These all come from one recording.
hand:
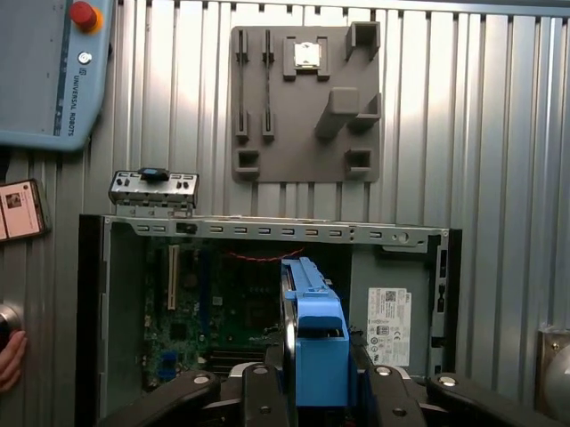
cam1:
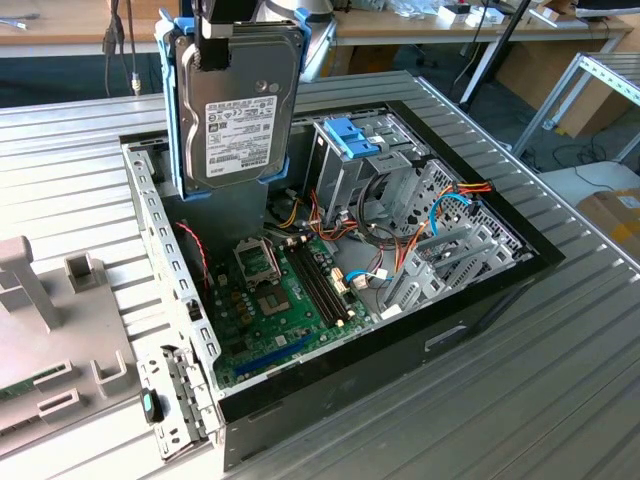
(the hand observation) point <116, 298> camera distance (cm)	35.8
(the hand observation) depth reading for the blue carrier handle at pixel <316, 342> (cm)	13.4
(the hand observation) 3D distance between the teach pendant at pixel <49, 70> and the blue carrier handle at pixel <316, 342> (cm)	52.3
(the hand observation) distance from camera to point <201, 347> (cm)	48.3
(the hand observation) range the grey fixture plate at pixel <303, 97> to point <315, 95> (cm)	1.8
